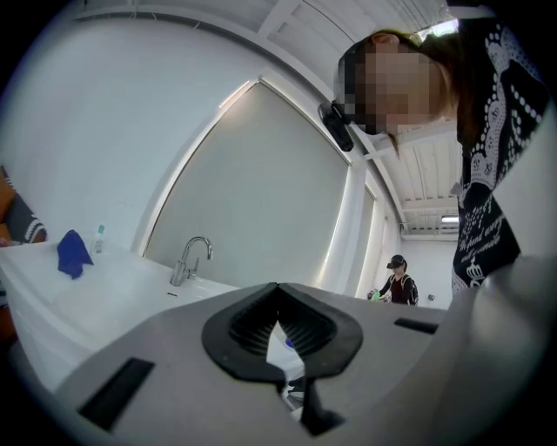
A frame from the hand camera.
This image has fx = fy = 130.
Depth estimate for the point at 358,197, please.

About 1515 mm

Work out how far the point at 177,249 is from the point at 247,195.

About 588 mm

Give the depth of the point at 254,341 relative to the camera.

About 63 mm

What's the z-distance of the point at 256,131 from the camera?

About 958 mm

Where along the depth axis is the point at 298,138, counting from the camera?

About 1207 mm

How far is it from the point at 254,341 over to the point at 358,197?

About 1834 mm

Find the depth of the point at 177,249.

About 670 mm

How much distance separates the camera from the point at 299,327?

About 67 mm

